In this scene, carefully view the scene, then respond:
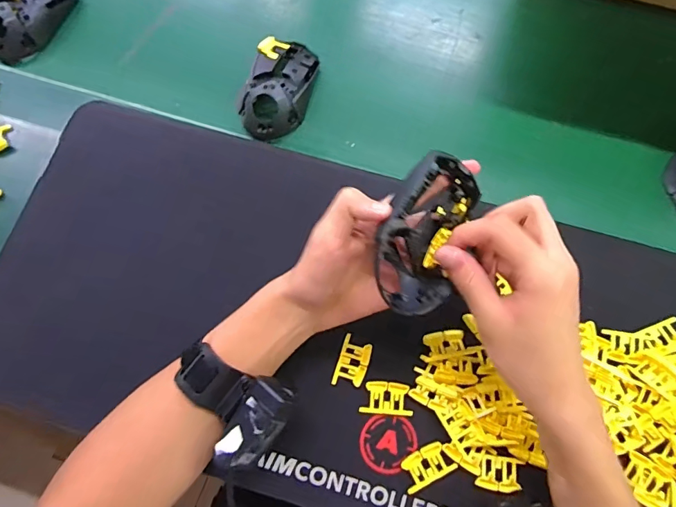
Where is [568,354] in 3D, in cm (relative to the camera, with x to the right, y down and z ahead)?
(15.0, 6.5, 28.1)

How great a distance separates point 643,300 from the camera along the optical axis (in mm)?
536

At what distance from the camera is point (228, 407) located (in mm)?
340

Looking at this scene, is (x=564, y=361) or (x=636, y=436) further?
(x=636, y=436)

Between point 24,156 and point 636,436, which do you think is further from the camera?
point 24,156

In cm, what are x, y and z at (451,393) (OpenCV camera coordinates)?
(9.5, 11.6, 36.8)

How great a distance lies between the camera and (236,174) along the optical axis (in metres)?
0.607

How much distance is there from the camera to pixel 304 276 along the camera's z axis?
1.024 feet

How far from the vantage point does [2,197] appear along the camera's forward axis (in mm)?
479

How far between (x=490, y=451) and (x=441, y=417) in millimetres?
50

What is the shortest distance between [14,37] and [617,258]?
29.86 inches

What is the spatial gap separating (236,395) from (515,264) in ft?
0.729

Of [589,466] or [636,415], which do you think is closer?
[589,466]

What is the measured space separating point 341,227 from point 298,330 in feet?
0.312

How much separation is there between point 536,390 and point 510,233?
10.4cm

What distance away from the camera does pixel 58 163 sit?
0.480 m

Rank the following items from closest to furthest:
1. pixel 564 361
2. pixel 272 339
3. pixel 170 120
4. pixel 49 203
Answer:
pixel 564 361 → pixel 272 339 → pixel 49 203 → pixel 170 120

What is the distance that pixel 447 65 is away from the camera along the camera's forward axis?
1.633 feet

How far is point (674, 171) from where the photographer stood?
430mm

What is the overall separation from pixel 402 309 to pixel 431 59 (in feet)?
1.081

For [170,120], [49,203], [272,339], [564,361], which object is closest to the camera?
[564,361]

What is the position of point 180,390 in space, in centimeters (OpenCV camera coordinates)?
(-11.5, 10.1, 34.2)

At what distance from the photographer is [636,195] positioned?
17.42 inches
